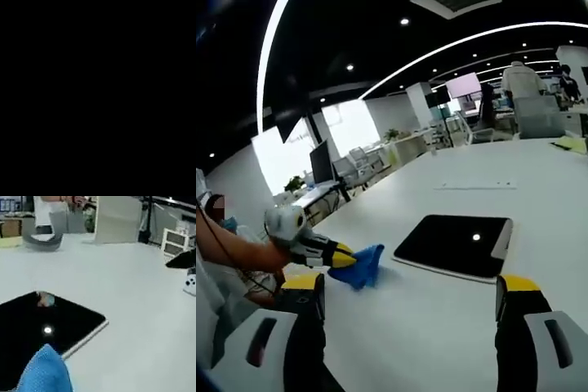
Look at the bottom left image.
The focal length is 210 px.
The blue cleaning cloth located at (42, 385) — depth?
12.3 centimetres.
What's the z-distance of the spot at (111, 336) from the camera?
30.9 centimetres.
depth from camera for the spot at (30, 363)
14.0 centimetres.
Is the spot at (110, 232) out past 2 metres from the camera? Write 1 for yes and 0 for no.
0
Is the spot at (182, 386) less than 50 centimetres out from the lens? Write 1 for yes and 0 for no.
1
